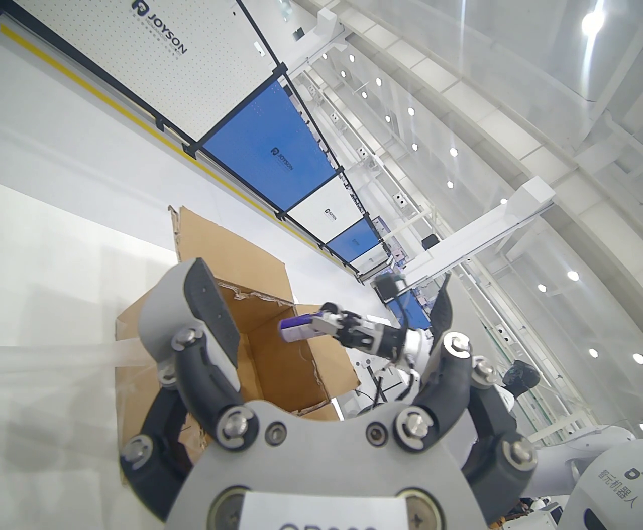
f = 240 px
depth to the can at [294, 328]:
0.424 meters
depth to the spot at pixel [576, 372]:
6.838 meters
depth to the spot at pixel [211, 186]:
2.193 meters
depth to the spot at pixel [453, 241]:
6.768 meters
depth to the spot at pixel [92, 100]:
1.398 meters
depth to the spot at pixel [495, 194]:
7.189 meters
